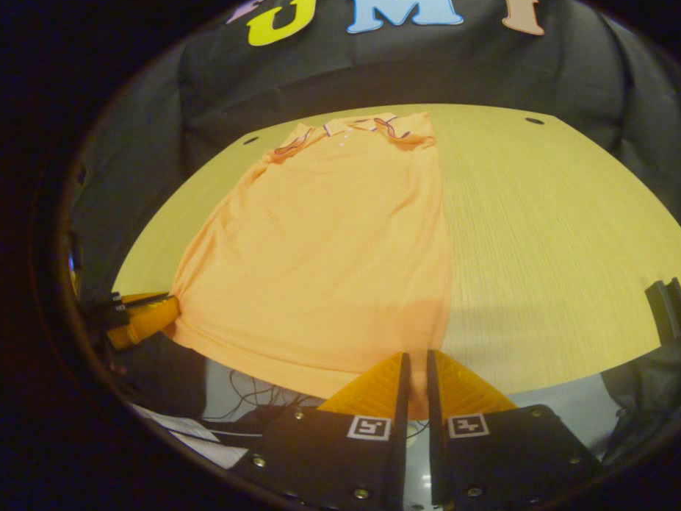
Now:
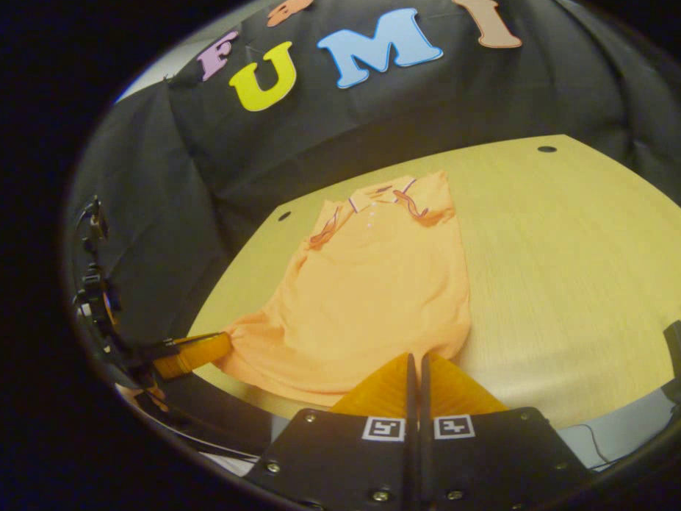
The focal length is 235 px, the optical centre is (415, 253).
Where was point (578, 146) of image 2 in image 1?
[567, 127]
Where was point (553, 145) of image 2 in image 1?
[542, 120]
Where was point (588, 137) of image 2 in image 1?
[577, 124]
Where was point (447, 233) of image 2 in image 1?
[424, 157]
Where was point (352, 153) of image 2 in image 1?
[338, 90]
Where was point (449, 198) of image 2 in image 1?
[431, 131]
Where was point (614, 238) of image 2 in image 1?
[594, 196]
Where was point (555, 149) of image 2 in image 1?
[543, 123]
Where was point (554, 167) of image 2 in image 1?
[540, 135]
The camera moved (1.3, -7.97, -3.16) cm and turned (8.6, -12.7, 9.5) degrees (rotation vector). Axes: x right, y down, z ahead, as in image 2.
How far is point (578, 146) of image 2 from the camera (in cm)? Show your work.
Match in image 1: (567, 127)
Lens distortion: too large to triangulate
Depth by eye ~ 48.1 cm
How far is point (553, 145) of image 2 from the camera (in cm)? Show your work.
Match in image 1: (542, 120)
Lens distortion: too large to triangulate
Depth by eye ~ 52.3 cm
